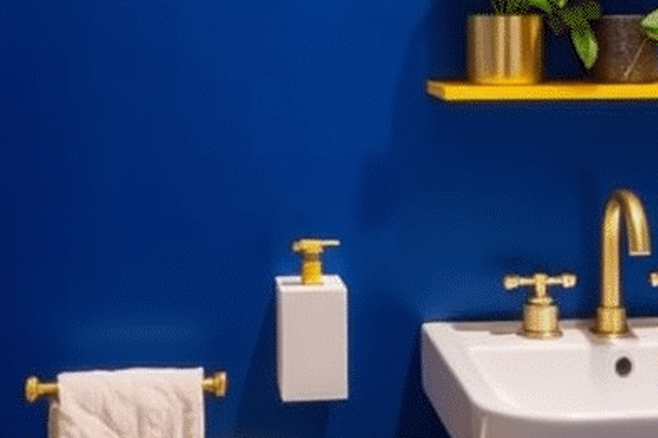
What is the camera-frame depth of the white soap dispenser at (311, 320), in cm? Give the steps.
Edge pixels: (310, 237), (313, 400)
Real size across the view ≈ 19.0 cm
Size in the image = √((313 - 310)² + (400 - 237)²) = 163 px
Focal length ≈ 1670 px
Distance from the camera = focal length · real size / size in the image = 1670 · 19.0 / 163 = 194.7 cm
